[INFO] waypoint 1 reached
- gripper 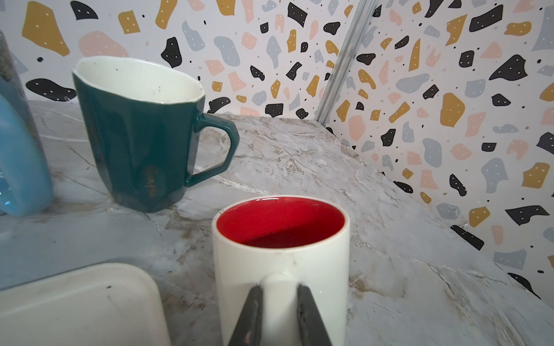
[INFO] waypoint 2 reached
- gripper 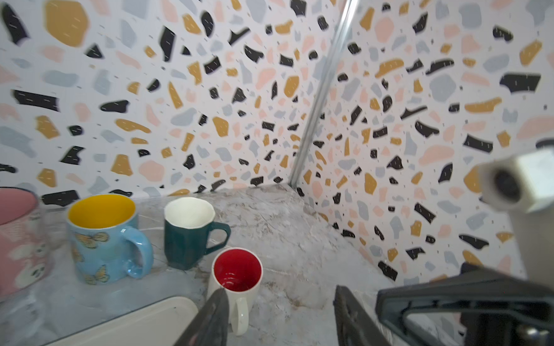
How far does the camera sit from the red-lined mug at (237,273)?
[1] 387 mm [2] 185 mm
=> 1
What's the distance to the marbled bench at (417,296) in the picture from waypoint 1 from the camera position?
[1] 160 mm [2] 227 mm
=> 2
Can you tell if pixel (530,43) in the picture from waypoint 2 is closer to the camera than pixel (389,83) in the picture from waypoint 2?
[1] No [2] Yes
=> 2
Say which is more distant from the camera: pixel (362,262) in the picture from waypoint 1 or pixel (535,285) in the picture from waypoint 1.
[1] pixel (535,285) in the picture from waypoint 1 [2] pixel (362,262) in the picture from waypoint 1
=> 1
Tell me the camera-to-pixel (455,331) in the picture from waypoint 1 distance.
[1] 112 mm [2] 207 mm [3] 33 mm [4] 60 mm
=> 2
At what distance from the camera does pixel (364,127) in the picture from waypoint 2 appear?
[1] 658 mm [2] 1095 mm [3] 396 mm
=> 1
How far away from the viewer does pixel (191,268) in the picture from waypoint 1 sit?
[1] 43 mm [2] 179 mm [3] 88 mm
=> 2
